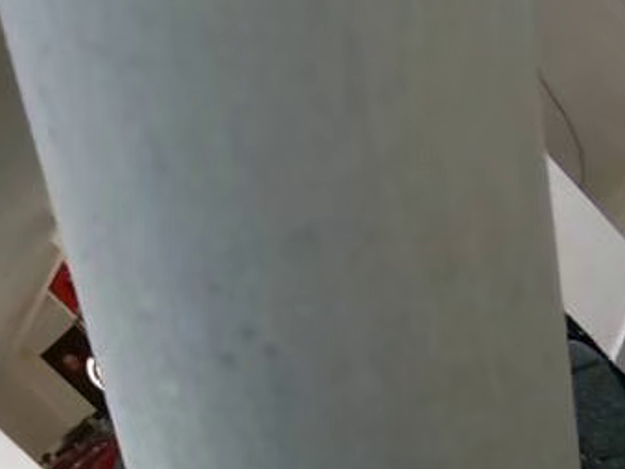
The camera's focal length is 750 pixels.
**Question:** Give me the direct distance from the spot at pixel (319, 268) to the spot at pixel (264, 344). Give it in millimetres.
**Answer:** approximately 7 millimetres

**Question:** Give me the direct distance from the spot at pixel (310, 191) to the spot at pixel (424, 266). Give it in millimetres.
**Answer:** approximately 10 millimetres

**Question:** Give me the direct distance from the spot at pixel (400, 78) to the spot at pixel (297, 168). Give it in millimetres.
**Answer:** approximately 10 millimetres

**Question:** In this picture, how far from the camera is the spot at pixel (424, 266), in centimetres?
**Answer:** approximately 5.5 centimetres

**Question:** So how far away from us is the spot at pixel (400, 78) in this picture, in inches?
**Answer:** approximately 2.2 inches

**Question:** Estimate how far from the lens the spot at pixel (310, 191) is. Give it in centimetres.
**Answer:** approximately 5.4 centimetres

